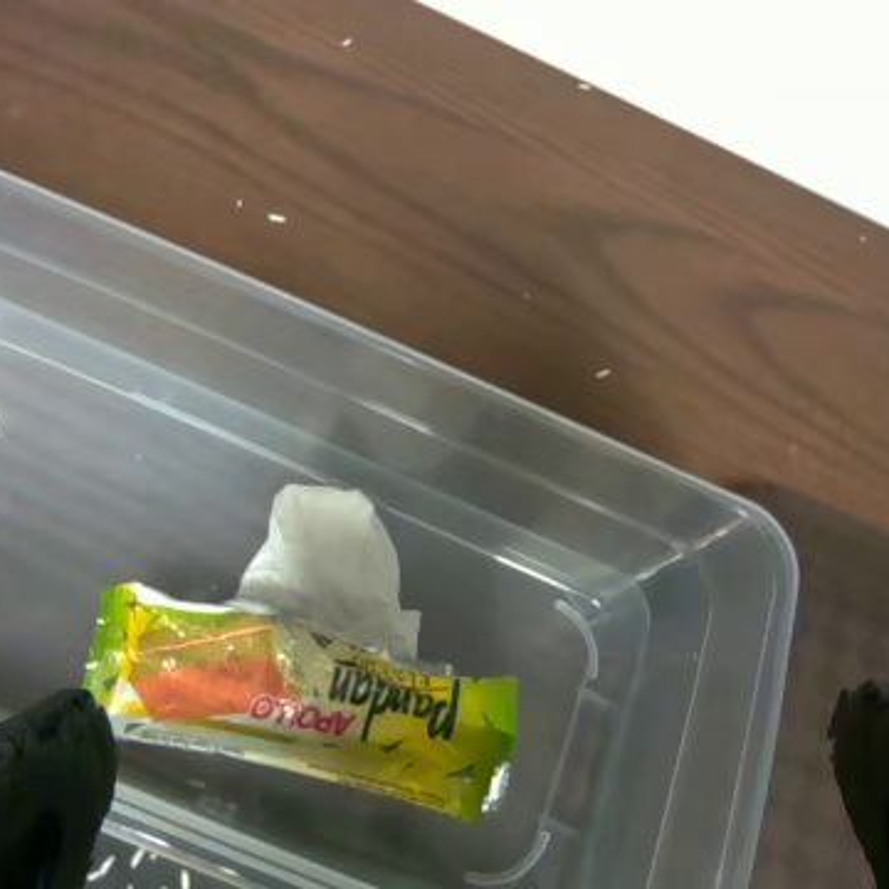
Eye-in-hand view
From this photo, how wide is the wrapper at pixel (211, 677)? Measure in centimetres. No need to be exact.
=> 4 cm.
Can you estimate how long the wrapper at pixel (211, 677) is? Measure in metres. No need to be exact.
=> 0.14 m.
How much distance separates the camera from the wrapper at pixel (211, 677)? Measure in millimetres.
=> 245 mm.
